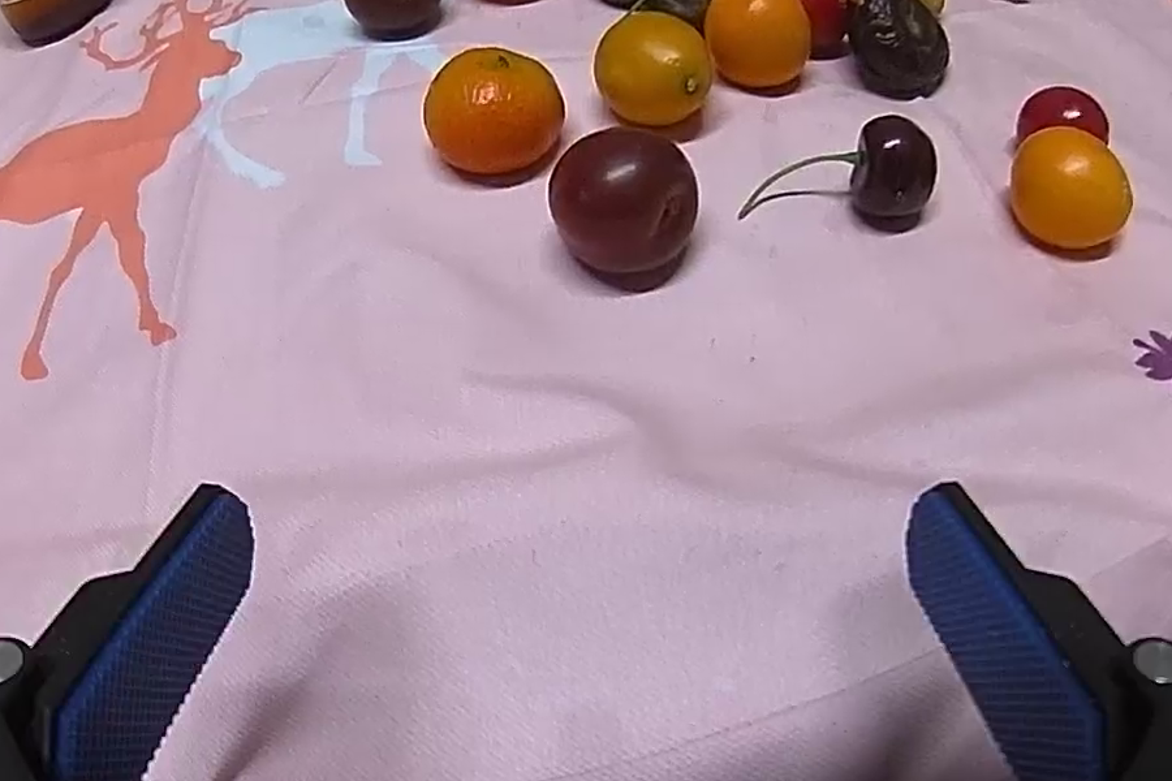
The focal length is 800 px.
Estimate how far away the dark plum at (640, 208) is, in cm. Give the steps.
Actual size ≈ 3.8 cm
Edge pixels: (550, 208), (698, 208)
Apparent size = 698 − 550 = 148 px
Distance from the camera = focal length × actual size / apparent size = 800 × 3.8 / 148 = 20.5 cm
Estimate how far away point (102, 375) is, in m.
0.202
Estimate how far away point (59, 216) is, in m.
0.252
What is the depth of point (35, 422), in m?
0.192
